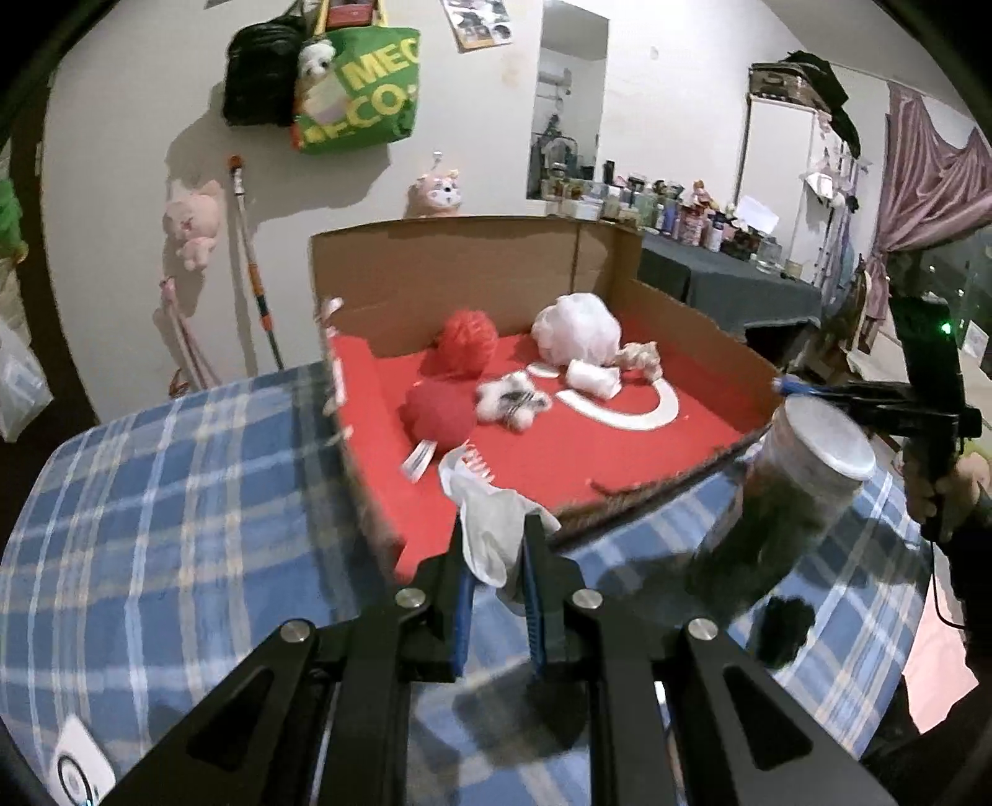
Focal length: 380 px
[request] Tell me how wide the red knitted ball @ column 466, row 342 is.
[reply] That'd be about 5.0 centimeters.
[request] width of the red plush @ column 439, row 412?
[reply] 5.4 centimeters or so.
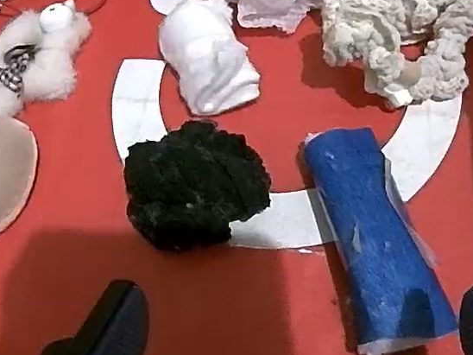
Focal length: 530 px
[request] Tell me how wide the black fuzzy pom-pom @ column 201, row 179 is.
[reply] That'd be about 4.6 centimeters.
